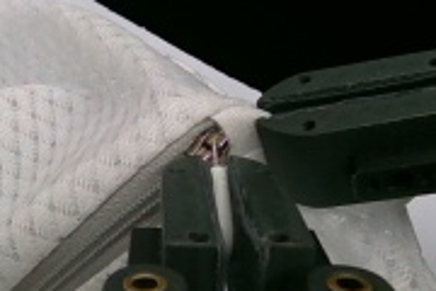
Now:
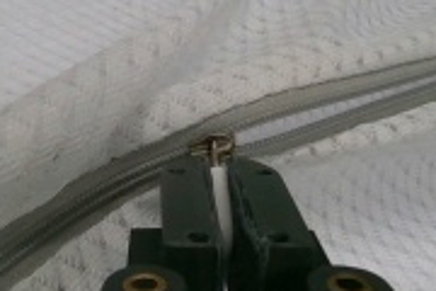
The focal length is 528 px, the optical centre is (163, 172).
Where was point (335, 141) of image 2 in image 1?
out of view
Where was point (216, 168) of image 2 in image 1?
moved
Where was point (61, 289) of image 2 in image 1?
out of view
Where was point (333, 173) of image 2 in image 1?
out of view
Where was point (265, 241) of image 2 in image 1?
on the gripper
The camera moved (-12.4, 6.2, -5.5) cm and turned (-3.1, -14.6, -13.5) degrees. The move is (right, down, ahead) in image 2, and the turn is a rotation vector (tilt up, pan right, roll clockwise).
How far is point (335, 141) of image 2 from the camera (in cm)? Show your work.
Same point in image 1: out of view, so can't triangulate
Depth ≈ 14.2 cm
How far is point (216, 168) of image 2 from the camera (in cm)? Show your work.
Same point in image 1: it moved, so can't triangulate
Depth ≈ 10.5 cm
